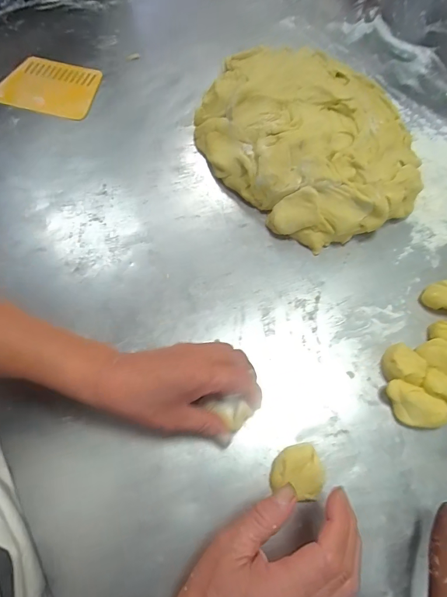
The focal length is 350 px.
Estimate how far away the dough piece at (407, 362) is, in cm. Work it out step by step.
Edges: (380, 365), (427, 365)
Real size ≈ 5.0 cm
Apparent size = 427 − 380 = 47 px
Depth = focal length × real size / apparent size = 350 × 5.0 / 47 = 37.2 cm
